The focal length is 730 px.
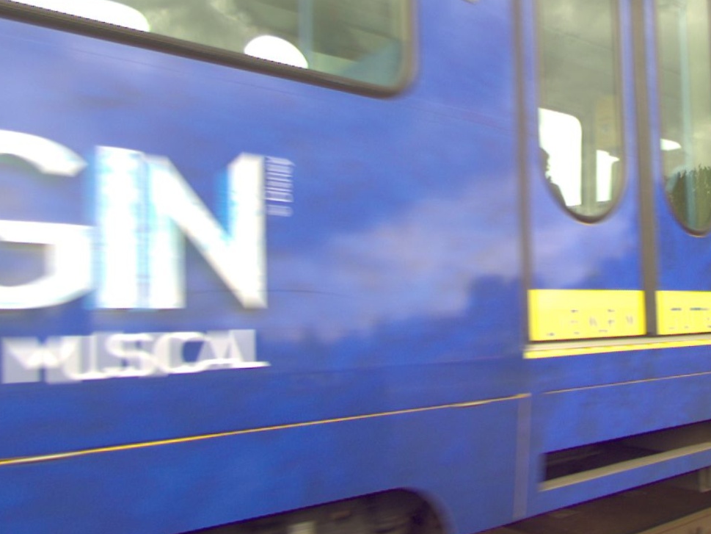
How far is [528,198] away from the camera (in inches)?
99.7

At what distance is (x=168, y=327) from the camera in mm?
1819

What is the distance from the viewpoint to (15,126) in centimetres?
170

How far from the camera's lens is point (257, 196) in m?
1.96

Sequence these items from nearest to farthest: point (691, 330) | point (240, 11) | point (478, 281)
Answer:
point (240, 11) < point (478, 281) < point (691, 330)

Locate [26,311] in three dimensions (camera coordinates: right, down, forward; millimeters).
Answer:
(-677, 92, 1647)

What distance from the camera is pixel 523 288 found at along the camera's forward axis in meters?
2.48

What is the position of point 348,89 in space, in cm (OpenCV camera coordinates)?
(-1, -49, 215)

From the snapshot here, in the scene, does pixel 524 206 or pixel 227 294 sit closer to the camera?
pixel 227 294

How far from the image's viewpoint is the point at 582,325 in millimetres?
2640

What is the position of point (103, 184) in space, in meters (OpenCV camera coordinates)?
(-0.57, -0.18, 1.79)

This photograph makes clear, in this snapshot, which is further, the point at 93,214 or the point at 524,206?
the point at 524,206

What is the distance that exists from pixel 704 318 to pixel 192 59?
7.64 feet

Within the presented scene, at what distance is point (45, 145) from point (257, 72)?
549mm

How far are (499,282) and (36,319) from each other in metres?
1.34

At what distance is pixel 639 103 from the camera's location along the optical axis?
279 cm

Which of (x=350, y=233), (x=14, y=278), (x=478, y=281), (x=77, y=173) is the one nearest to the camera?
(x=14, y=278)

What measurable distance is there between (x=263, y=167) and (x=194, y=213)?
211mm

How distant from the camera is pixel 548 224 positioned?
260 cm

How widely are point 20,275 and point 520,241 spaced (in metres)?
1.53

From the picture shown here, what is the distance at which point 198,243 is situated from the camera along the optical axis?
6.17 feet

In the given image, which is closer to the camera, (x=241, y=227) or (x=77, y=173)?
(x=77, y=173)

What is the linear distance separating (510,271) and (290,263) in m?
0.88
